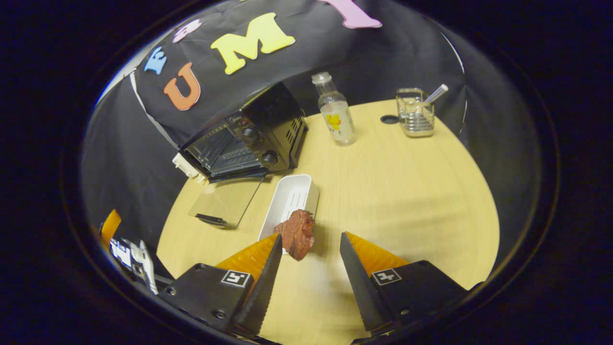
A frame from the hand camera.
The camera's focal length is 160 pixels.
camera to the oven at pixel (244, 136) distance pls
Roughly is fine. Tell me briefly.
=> Approximately 25 centimeters.
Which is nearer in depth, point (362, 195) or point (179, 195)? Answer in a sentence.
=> The nearer one is point (362, 195).
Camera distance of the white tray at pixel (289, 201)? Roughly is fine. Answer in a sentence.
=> That's 27 centimeters.
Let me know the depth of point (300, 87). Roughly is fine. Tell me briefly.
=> Somewhere near 54 centimeters.
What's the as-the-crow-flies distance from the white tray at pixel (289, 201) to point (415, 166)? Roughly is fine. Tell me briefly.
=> Roughly 25 centimeters in a straight line.
